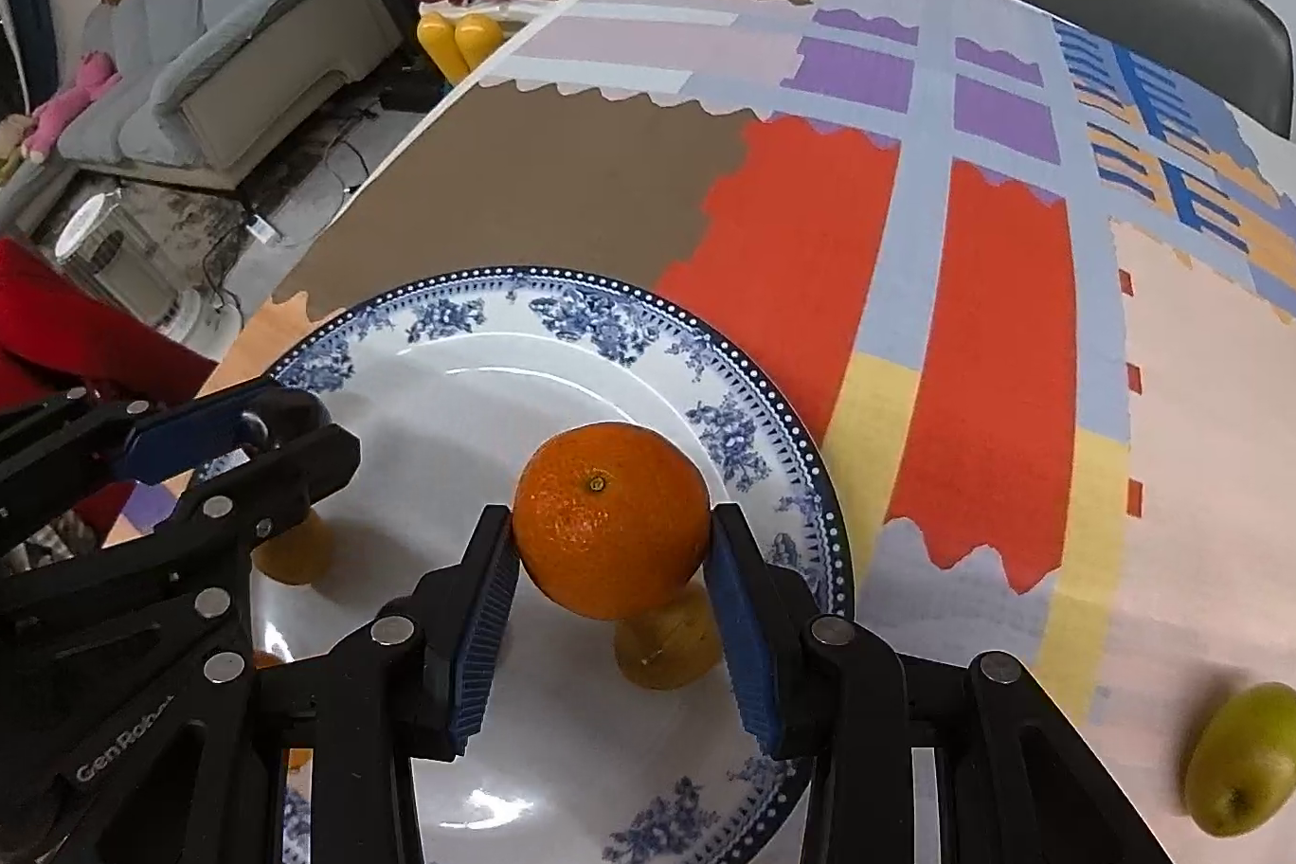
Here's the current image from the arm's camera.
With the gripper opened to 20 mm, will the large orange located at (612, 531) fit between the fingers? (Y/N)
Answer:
N
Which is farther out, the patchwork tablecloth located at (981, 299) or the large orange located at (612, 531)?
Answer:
The patchwork tablecloth
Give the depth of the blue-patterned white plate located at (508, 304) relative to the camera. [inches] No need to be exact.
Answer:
8 in
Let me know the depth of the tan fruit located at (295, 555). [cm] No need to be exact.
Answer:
15 cm
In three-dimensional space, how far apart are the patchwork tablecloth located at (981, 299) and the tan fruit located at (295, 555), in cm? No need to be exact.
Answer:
24 cm
